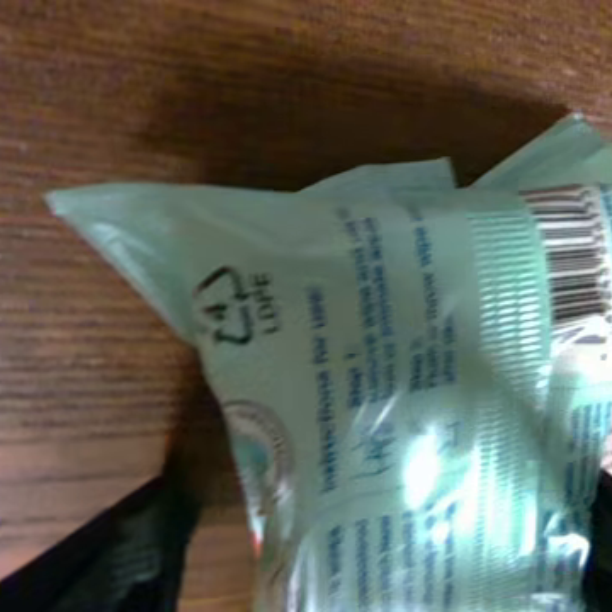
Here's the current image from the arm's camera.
Figure out the three-component gripper-frame offset to the green packet at (400, 306).
0.003 m to the right / 0.042 m up / 0.010 m back
